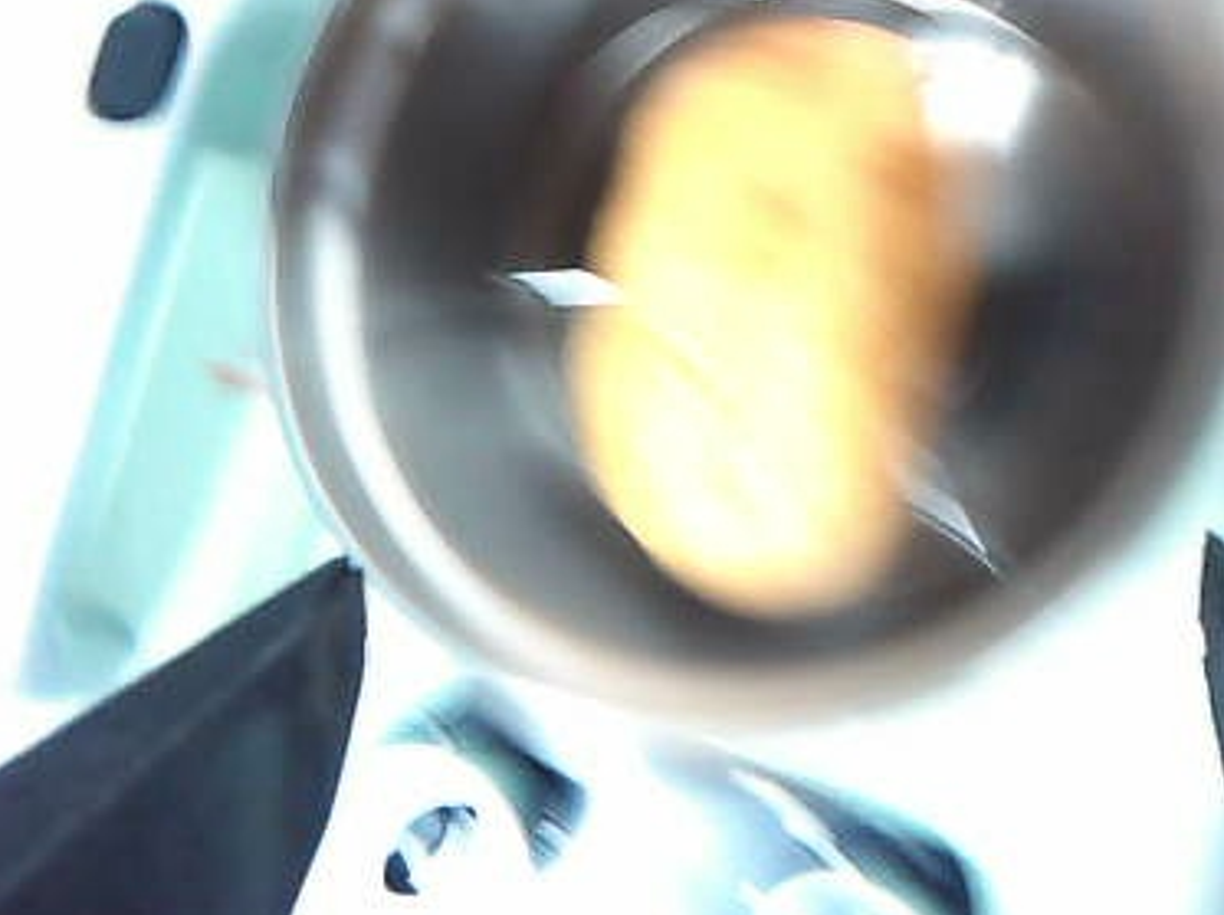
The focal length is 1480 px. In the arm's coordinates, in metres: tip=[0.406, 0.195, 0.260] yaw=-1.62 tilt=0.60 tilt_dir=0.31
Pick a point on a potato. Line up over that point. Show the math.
Potato: pixel (779, 227)
Spot straight below the gripper: (943, 570)
Gap right in the image ≈ -0.020 m
Gap up in the image ≈ 0.049 m
Image right, in the arm's axes = (cos(yaw), sin(yaw)) = (cos(-1.62), sin(-1.62)) = (-0.049, -0.999)
Image up, in the arm's axes = (-sin(yaw), cos(yaw)) = (0.999, -0.049)
Move = gap right × image right + gap up × image up = -0.020 × (-0.049, -0.999) + 0.049 × (0.999, -0.049) = (0.050, 0.018) m
New position = tip + move = (0.406, 0.195) + (0.050, 0.018) = (0.456, 0.213) m
Length of the move = √(0.050² + 0.018²) = 0.053 m
Lined up already (within 0.02 m)? 0.053 ≥ 0.02, so no
